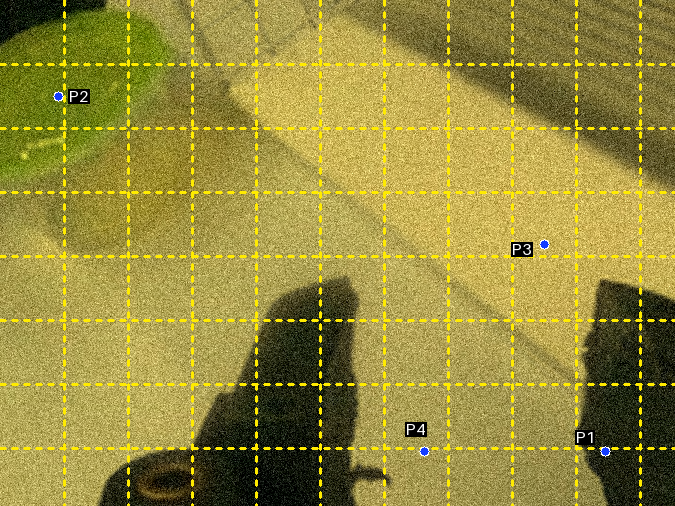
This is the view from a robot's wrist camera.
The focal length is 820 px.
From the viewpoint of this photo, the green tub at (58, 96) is 0.365 m away.
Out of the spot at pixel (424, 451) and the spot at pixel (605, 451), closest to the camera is the spot at pixel (605, 451).
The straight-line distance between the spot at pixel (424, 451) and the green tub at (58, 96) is 0.226 m.
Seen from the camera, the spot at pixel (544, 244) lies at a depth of 0.268 m.
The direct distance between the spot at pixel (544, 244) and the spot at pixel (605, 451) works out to 0.173 m.
